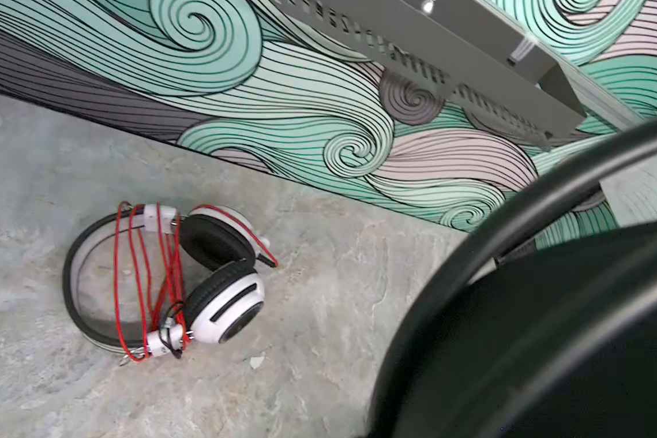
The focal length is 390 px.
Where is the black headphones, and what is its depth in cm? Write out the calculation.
Pixel: (214, 234)
Edge pixels: (168, 352), (170, 207)
Size in pixels = √((170 - 168)² + (352 - 207)²) = 145 px
Physical size ≈ 16.6 cm
Distance from the camera = focal length × physical size / size in pixels = 390 × 16.6 / 145 = 44.6 cm
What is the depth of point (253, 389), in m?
0.495
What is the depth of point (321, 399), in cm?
53.4
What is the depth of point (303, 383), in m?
0.531
